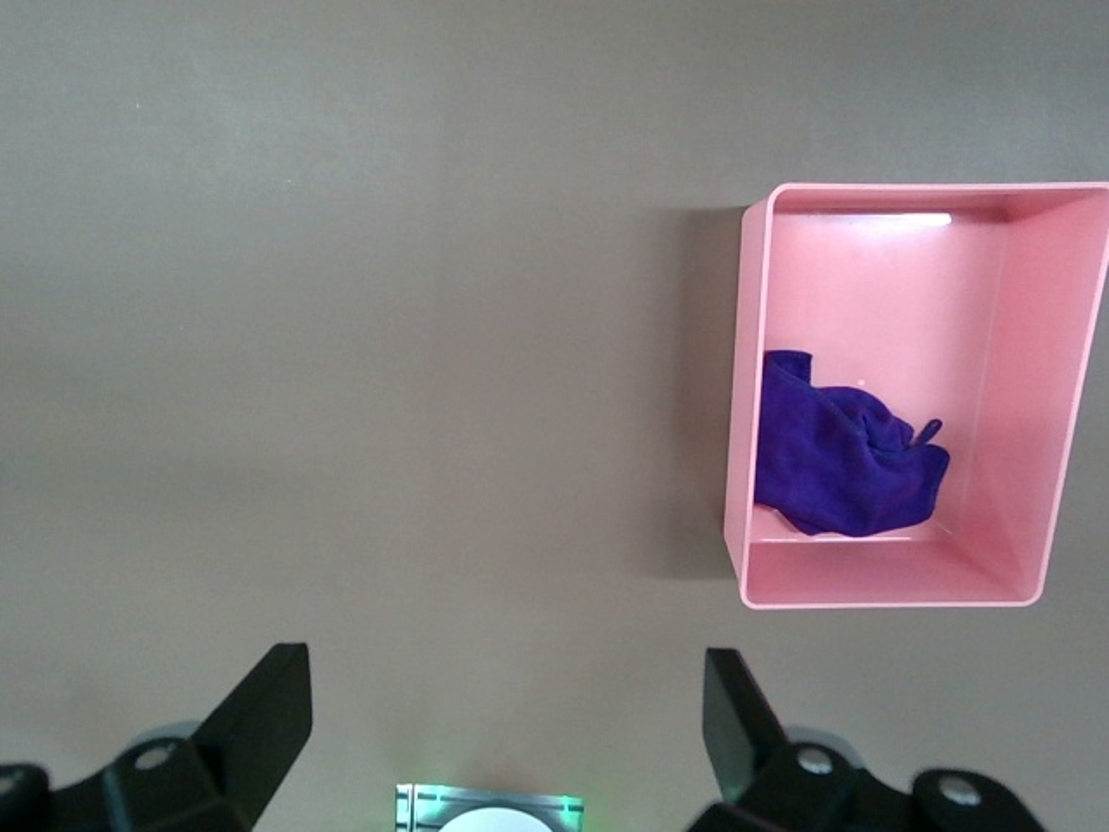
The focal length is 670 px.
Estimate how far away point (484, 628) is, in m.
0.65
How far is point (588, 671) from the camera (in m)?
0.66
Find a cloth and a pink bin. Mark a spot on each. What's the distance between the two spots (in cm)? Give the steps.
Cloth: pixel (849, 463), depth ≈ 57.1 cm
Pink bin: pixel (869, 591), depth ≈ 54.5 cm
Gap across the image ≈ 10.3 cm
Depth gap = 57.1 - 54.5 = 2.6 cm
Straight-line distance = sqrt(gap across the image^2 + depth gap^2) = sqrt(10.3^2 + 2.6^2) = 10.6 cm
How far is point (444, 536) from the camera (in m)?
0.63
